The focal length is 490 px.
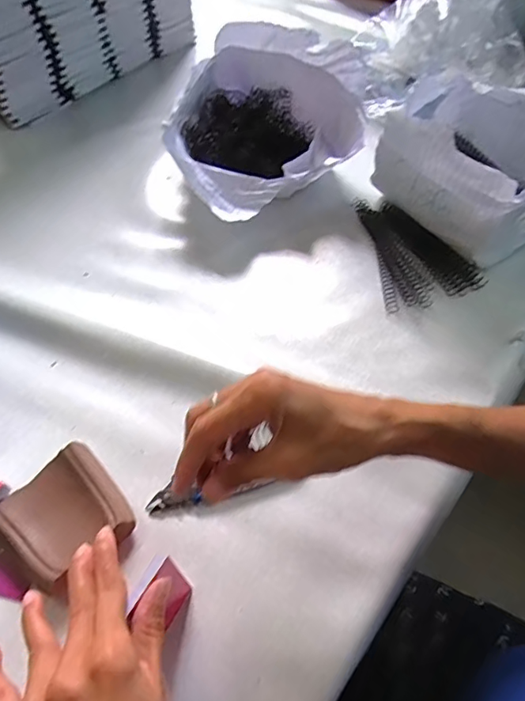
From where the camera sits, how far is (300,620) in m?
0.344

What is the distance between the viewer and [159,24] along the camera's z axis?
2.865ft

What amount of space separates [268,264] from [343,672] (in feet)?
1.305

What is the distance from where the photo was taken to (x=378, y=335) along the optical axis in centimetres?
49.6

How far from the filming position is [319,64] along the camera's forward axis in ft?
2.004

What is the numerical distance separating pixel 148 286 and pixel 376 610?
1.269 feet

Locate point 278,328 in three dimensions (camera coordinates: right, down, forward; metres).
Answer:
(0.017, -0.022, 0.504)

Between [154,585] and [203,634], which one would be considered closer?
[154,585]

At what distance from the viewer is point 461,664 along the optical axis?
447mm

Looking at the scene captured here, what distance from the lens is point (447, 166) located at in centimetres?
47.3

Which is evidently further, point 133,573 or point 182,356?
point 182,356

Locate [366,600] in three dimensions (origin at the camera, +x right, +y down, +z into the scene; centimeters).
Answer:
(7.4, 17.8, 34.9)

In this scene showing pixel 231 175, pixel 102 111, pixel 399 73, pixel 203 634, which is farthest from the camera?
pixel 102 111

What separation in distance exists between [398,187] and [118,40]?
0.583 meters

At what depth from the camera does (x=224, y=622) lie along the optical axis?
1.135 feet

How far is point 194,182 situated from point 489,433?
17.30 inches

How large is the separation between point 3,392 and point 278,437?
32.3cm

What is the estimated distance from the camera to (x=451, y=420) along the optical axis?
0.953ft

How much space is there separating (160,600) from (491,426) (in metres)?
0.222

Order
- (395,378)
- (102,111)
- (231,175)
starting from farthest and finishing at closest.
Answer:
(102,111), (231,175), (395,378)

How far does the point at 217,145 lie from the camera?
0.624 metres

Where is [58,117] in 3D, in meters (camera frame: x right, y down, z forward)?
(-0.345, -0.394, 0.827)

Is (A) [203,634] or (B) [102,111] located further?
(B) [102,111]
